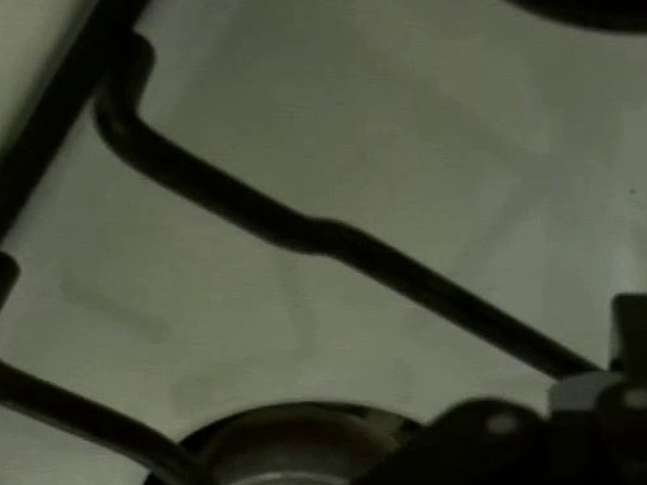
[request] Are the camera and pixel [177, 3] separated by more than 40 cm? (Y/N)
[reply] N
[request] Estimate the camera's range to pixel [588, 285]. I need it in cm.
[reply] approx. 21.5 cm
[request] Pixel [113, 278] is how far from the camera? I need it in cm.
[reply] approx. 22.1 cm
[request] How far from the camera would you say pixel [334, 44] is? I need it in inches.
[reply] approx. 7.3 in
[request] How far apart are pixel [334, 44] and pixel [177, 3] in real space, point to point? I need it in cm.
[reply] approx. 2.9 cm
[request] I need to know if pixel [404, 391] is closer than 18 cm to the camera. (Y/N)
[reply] N
